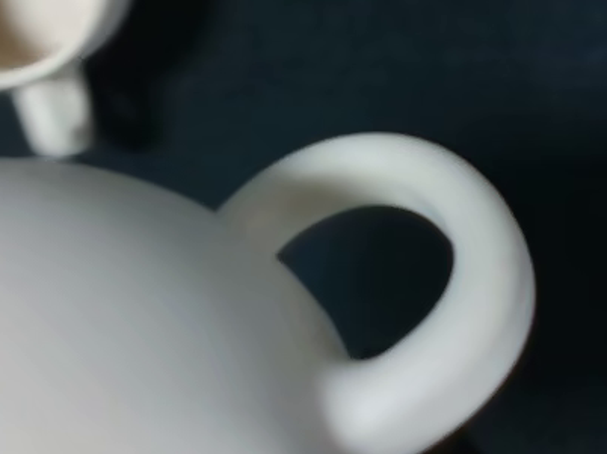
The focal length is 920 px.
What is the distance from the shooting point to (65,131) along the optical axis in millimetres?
221

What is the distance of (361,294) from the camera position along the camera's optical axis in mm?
264

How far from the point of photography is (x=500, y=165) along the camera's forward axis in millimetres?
256

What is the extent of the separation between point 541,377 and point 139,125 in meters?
0.137

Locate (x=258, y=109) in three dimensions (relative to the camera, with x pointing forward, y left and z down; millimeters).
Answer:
(250, 12, -32)

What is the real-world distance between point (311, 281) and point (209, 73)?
0.066 metres

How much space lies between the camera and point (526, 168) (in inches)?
10.09

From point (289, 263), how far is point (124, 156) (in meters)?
0.055

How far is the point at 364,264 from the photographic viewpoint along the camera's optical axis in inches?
10.32

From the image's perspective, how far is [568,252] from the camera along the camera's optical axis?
263 millimetres

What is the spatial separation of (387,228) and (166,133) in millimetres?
67

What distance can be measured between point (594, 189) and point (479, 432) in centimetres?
7.9

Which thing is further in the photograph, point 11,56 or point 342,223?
point 342,223

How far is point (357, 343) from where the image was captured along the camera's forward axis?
0.268m

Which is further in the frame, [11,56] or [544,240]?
[544,240]

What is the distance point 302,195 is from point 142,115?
0.453 feet

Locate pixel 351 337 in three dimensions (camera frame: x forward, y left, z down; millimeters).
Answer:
(268, -14, 32)

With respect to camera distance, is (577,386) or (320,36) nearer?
(320,36)

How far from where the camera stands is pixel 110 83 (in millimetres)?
247

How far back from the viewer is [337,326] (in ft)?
0.874

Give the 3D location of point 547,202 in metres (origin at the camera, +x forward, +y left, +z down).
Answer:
(0.259, -0.068, -0.007)
